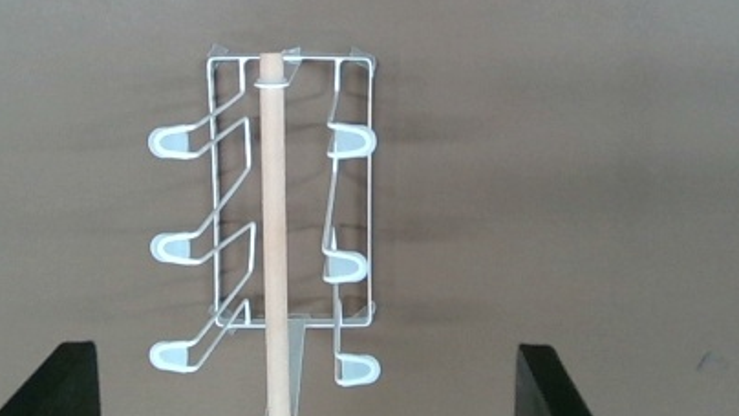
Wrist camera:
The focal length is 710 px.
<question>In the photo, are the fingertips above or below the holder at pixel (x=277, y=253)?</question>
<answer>below</answer>
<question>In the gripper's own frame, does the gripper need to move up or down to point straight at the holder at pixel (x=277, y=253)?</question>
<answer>down</answer>
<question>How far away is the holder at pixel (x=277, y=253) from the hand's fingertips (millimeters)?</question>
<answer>262 millimeters</answer>
